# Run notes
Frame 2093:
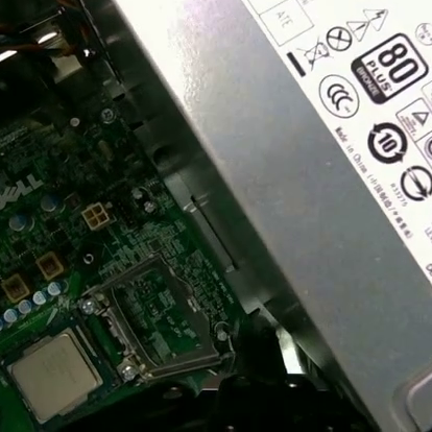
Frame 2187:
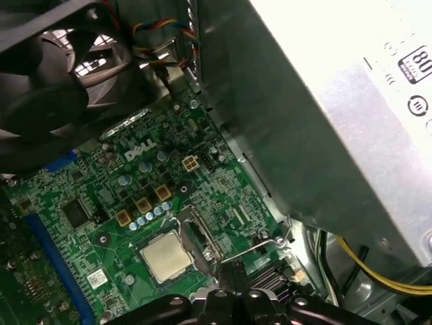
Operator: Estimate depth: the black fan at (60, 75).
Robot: The distance from the camera to the black fan at (60, 75) comes out to 11.4 cm.
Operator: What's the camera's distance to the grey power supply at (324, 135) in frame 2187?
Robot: The distance from the camera to the grey power supply at (324, 135) in frame 2187 is 8.8 cm.
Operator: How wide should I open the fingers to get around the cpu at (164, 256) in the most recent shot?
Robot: A grasp on the cpu at (164, 256) in the most recent shot requires a jaw opening of about 3.0 cm.
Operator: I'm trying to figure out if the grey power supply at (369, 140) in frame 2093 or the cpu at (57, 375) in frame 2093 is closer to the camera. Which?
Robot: From the camera's viewpoint, the closer of the grey power supply at (369, 140) in frame 2093 and the cpu at (57, 375) in frame 2093 is the grey power supply.
